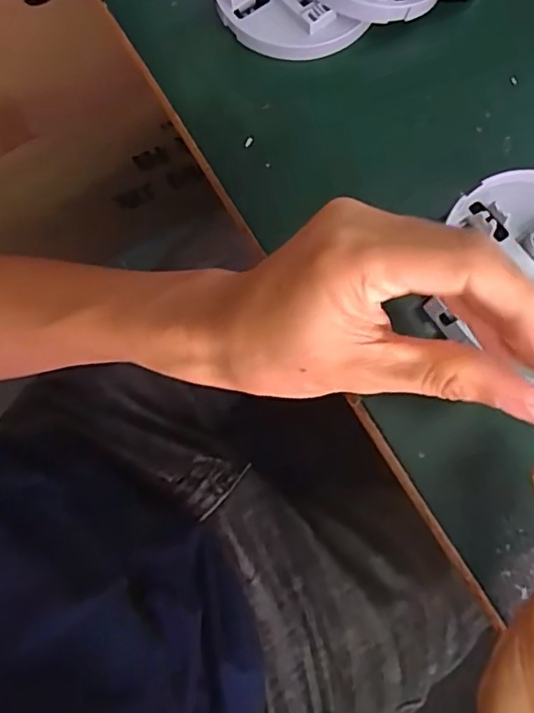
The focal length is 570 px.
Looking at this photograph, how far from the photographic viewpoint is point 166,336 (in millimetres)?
249

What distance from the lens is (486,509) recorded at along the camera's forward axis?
301mm

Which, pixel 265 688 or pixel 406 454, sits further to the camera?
pixel 265 688

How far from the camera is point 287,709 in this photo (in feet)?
1.600

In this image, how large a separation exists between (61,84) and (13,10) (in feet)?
0.327

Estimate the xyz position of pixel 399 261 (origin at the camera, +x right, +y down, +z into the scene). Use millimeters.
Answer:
(42, -32, 177)

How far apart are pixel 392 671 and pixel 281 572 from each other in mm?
110

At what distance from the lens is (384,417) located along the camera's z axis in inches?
12.37

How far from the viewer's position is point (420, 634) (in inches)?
20.29

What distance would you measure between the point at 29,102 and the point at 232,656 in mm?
479

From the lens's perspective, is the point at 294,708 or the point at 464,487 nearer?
the point at 464,487

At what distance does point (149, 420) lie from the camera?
0.503m

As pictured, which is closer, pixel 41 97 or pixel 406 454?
pixel 406 454

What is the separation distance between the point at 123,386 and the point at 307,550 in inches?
7.61

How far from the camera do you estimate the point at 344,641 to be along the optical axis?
49.8 centimetres

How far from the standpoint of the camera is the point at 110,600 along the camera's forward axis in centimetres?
37.8

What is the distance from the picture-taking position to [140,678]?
0.377 meters

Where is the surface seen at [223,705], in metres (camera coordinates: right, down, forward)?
(-0.024, 0.205, 0.459)

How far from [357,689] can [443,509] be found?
0.802 ft

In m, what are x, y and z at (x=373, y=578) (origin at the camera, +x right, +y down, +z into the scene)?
(0.086, 0.155, 0.515)

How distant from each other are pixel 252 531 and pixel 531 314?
0.364 meters
